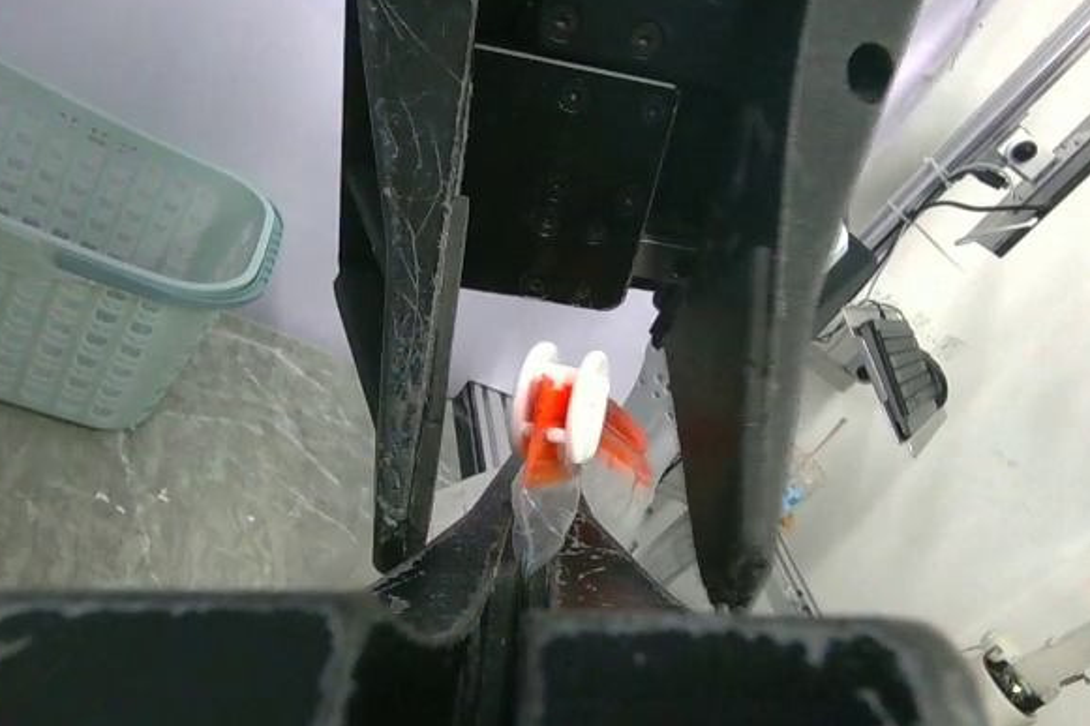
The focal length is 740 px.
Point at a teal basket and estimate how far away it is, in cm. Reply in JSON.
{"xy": [57, 338], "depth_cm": 49.3}
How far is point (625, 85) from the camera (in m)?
0.132
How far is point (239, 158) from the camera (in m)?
0.711
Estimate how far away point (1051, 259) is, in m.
1.288
